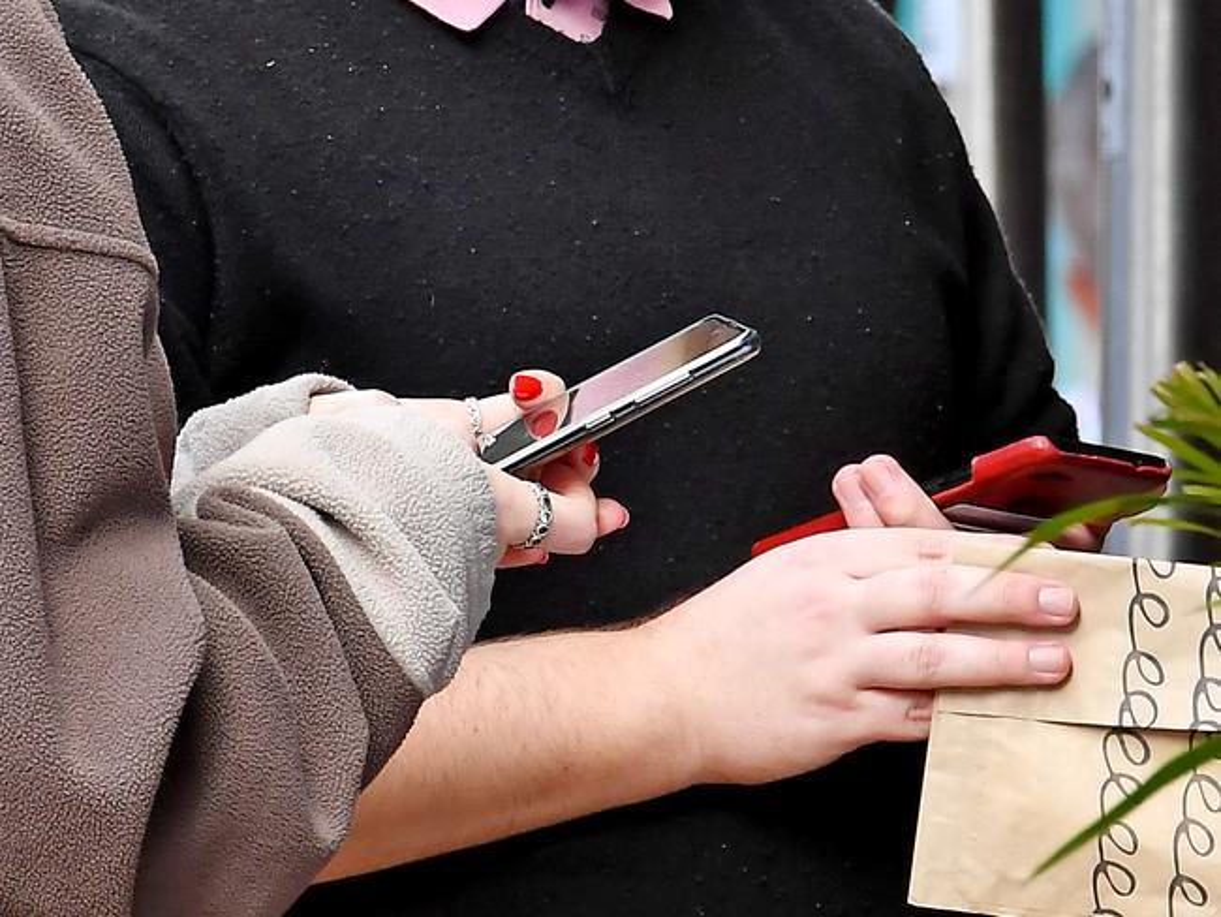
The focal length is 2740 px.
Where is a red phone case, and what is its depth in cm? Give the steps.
Pixel: (1026, 481)
Edge pixels: (756, 542), (1165, 463)
Size in pixels = sqrt((1165 - 756)^2 + (542 - 463)^2) = 417 px
Real size: about 16.6 cm
Depth = focal length * real size / size in pixels = 2740 * 16.6 / 417 = 109.1 cm
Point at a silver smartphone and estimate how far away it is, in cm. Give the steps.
Pixel: (622, 393)
Edge pixels: (485, 461), (752, 329)
Size in pixels = sqrt((752 - 485)^2 + (461 - 329)^2) = 298 px
Real size: about 11.3 cm
Depth = focal length * real size / size in pixels = 2740 * 11.3 / 298 = 103.9 cm
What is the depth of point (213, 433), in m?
0.99
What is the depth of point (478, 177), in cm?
124.7
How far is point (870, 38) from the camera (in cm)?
138.8
